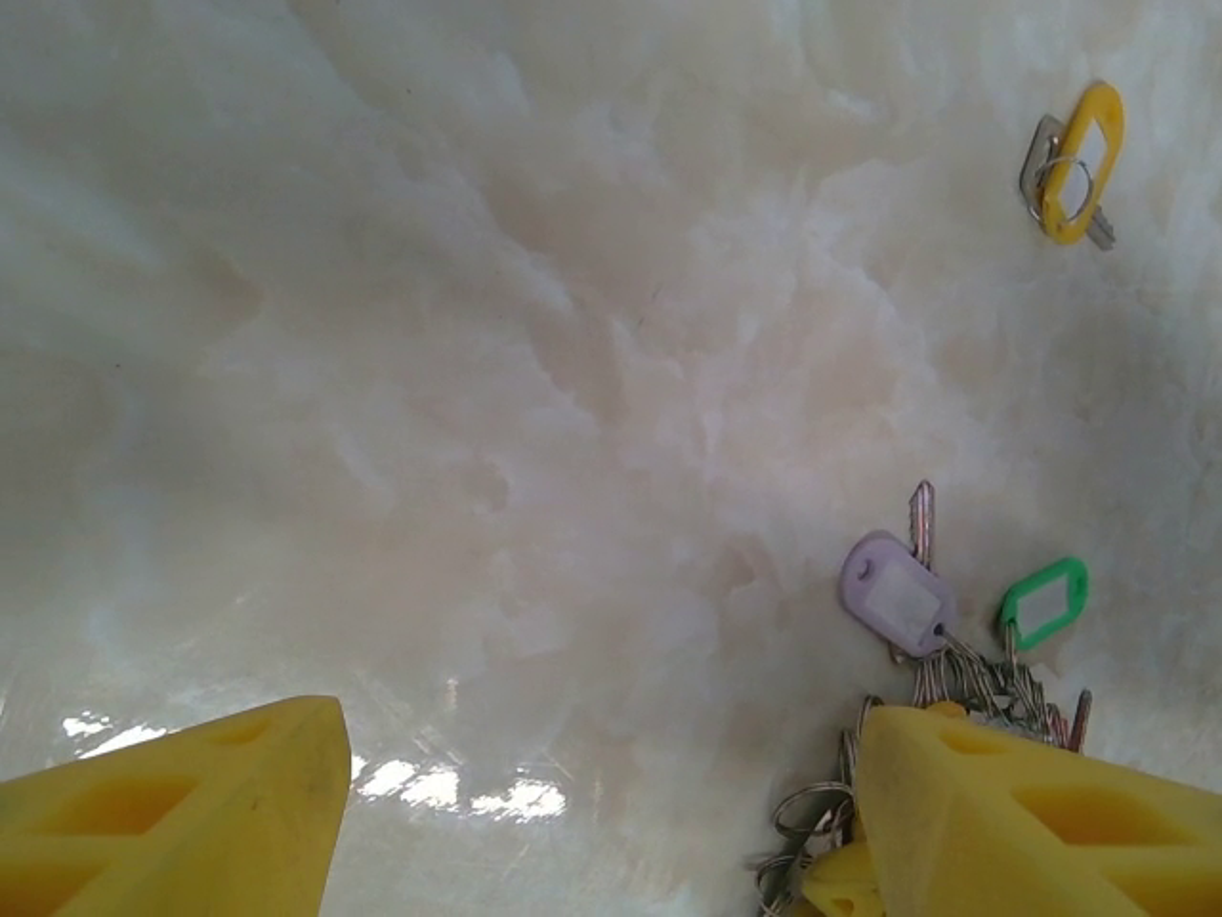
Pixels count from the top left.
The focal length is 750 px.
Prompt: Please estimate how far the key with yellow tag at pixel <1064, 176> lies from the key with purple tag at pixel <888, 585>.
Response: 0.123 m

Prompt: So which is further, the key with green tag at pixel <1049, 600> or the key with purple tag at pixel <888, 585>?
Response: the key with green tag

